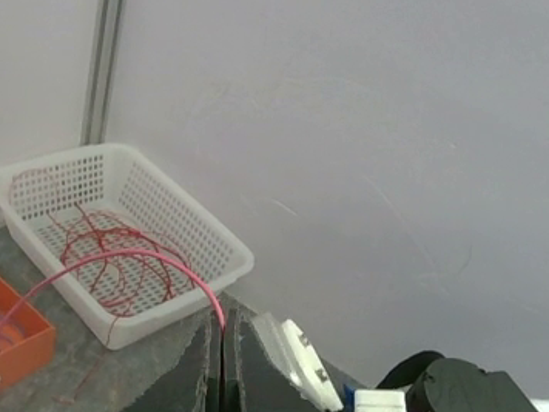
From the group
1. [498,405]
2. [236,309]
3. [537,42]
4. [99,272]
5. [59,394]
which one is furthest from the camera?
[236,309]

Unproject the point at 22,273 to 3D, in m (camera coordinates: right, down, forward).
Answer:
(-0.369, 0.099, 0.854)

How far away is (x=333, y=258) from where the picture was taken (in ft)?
2.911

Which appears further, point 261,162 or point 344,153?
point 261,162

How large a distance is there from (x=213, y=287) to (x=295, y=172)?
202 mm

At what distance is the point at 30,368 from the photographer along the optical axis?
71.3 cm

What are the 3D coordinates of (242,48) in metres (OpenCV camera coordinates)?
(-0.045, -0.213, 0.838)

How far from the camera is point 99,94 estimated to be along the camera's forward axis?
0.974 meters

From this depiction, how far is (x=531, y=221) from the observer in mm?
734

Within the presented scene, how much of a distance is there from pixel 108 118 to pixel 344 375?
1.858ft

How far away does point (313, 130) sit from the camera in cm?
83.0

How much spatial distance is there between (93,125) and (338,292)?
488 mm

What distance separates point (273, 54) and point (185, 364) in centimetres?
75.1

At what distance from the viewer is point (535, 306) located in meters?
0.766

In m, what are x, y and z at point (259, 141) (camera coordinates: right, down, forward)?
(-0.023, -0.092, 0.877)

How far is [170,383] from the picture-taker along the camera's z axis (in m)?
0.093

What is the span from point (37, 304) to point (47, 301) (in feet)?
0.044

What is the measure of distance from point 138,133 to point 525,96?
1.906 ft

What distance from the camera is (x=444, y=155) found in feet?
2.477

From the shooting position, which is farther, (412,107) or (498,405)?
(412,107)

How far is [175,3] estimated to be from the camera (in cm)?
86.3

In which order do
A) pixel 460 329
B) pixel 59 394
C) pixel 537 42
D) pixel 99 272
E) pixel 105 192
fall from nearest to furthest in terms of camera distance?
pixel 537 42, pixel 59 394, pixel 460 329, pixel 99 272, pixel 105 192

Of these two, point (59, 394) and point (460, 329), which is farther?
point (460, 329)
